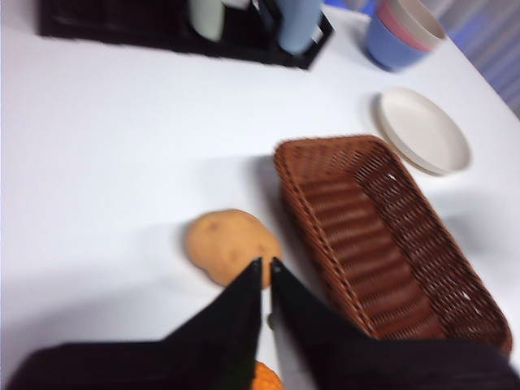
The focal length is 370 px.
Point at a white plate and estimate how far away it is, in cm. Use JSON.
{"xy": [423, 131], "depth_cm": 69.3}
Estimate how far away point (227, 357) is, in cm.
7.1
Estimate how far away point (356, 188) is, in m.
0.495
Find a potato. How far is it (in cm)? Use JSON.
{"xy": [231, 247], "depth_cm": 31.7}
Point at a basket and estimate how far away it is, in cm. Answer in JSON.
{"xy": [382, 244], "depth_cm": 45.8}
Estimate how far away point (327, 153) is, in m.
0.450
